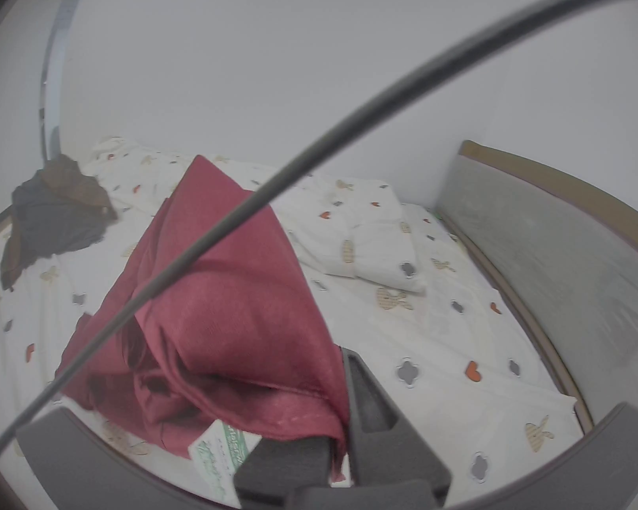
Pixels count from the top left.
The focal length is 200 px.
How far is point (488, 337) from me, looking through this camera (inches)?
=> 14 inches
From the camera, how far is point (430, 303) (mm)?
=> 427 millimeters
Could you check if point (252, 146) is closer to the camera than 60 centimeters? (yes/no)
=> No
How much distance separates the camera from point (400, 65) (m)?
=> 0.65 meters
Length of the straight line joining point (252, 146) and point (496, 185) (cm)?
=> 107 centimeters
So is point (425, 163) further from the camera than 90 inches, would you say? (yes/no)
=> No
